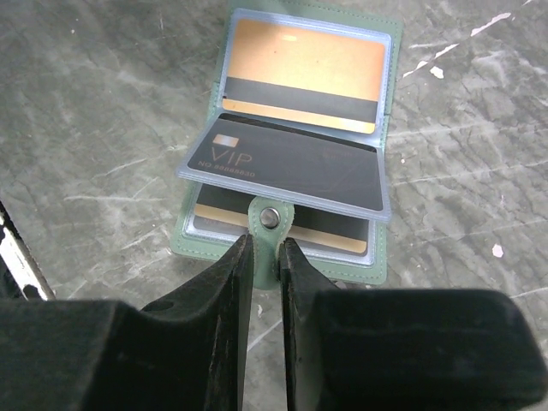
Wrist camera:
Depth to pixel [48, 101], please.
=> 0.190 meters
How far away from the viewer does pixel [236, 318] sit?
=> 0.092 meters
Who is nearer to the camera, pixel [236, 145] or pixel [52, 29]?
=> pixel [236, 145]
